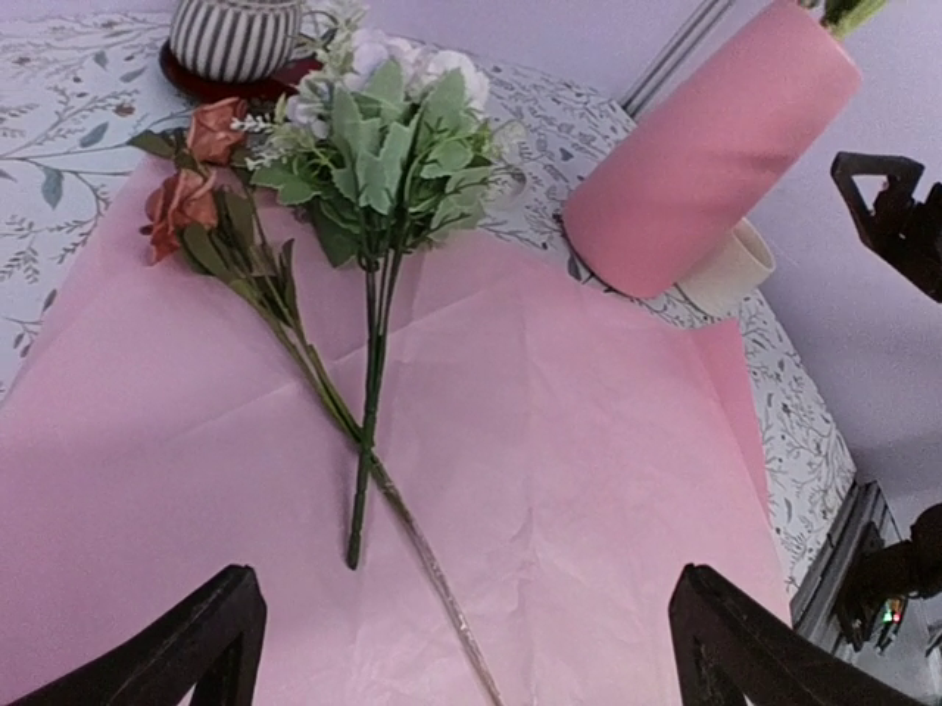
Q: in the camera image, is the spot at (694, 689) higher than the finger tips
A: No.
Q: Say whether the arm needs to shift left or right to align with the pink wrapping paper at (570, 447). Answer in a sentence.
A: For alignment with the pink wrapping paper at (570, 447), the direction of travel is right.
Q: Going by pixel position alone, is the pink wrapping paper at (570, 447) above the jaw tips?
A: Yes.
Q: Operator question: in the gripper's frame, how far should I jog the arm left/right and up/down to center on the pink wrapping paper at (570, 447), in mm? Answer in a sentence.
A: Aligning the claw with the pink wrapping paper at (570, 447) in gripper coordinates takes 63 mm to the right and 99 mm down.
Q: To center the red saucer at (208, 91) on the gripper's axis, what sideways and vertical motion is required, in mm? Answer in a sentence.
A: The sideways and vertical offset from the gripper's axis to the red saucer at (208, 91) is 185 mm to the left and 125 mm up.
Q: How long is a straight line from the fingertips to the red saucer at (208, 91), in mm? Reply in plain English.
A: Straight-line range from the fingertips to the red saucer at (208, 91): 359 mm.
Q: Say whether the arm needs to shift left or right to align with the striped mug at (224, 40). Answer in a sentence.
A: To line up with the striped mug at (224, 40), the gripper must shift left.
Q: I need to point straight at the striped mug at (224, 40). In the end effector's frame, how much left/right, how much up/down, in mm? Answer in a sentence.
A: Aligning the claw with the striped mug at (224, 40) in the gripper's own frame takes 166 mm to the left and 159 mm up.
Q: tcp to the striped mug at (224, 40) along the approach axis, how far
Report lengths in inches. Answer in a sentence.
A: For the fingertips to be even with the striped mug at (224, 40), the arm must advance 10.7 in.
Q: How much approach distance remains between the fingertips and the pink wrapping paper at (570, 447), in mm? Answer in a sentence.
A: The approach-axis offset between the TCP and the pink wrapping paper at (570, 447) is 183 mm.
